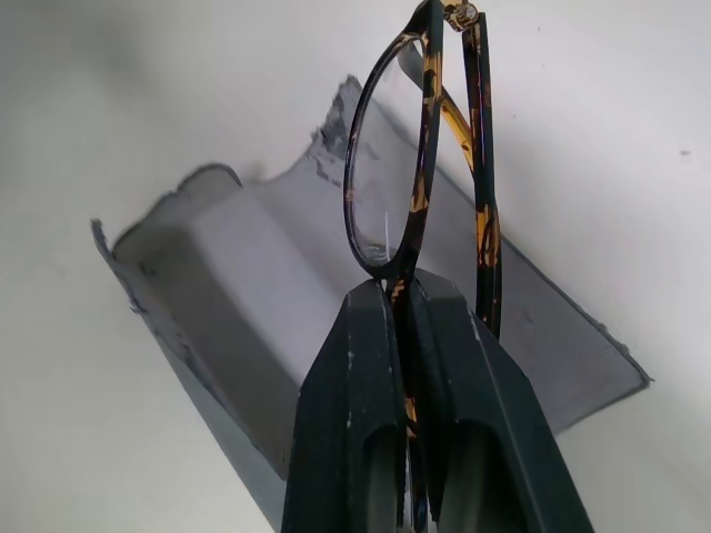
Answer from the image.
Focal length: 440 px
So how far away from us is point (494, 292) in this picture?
Point (494, 292) sits about 10.5 cm away.
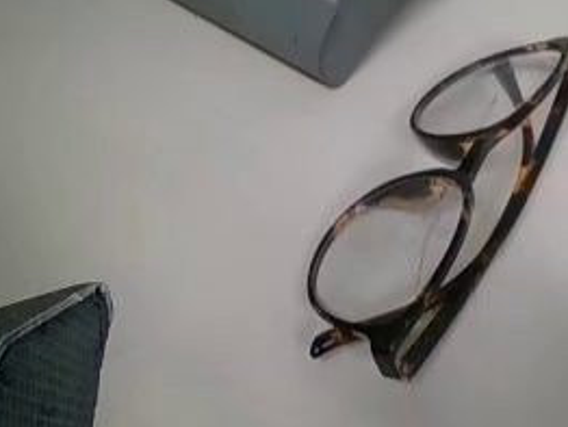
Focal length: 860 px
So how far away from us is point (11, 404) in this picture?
Point (11, 404) sits about 7.3 cm away.
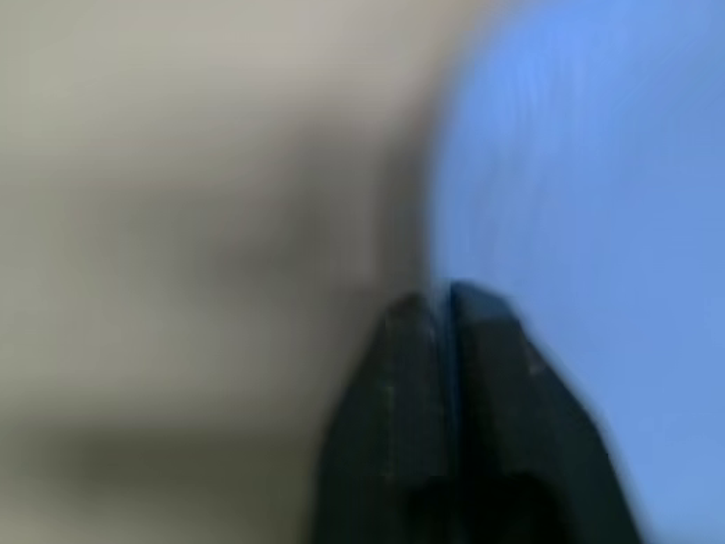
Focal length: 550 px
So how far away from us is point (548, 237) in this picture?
Point (548, 237) sits about 11.5 cm away.
